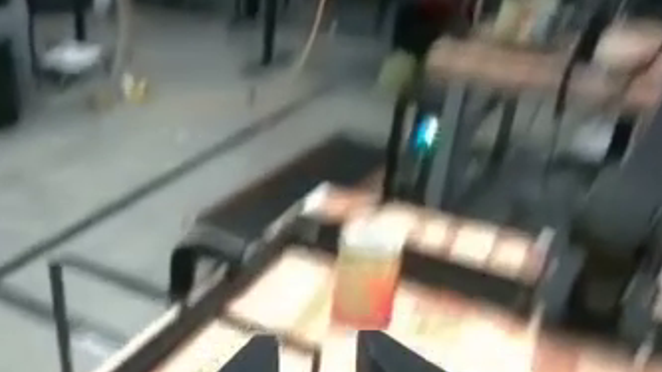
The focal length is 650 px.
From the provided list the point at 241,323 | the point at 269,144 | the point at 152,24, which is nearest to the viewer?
the point at 241,323

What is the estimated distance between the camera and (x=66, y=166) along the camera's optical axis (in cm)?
314.2

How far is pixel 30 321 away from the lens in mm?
1961

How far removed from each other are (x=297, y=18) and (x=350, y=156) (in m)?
1.897

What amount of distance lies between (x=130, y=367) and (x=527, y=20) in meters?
2.245

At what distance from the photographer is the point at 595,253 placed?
2.244 ft

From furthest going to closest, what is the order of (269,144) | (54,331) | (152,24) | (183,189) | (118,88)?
(152,24) → (118,88) → (269,144) → (183,189) → (54,331)

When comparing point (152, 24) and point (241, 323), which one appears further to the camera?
point (152, 24)

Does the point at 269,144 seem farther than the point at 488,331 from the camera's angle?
Yes

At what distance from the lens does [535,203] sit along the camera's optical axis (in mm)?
2983

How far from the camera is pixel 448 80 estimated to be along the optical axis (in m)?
2.047

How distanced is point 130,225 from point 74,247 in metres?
0.282

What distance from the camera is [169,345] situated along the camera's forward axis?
617 mm

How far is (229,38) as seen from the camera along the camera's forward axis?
219.13 inches

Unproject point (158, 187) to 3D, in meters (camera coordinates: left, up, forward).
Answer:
(0.823, -0.010, 2.995)

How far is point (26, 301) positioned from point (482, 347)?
183.1cm

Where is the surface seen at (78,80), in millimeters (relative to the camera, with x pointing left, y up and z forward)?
(1777, 741, 4430)

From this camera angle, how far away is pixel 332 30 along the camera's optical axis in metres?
5.536

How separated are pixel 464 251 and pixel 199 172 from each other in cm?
251.3

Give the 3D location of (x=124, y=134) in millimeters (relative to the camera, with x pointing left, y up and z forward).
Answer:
(1185, 295, 3610)

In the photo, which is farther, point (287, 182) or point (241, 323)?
point (287, 182)

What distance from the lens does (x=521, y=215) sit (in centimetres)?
285.9

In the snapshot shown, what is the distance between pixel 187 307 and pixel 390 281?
0.708ft
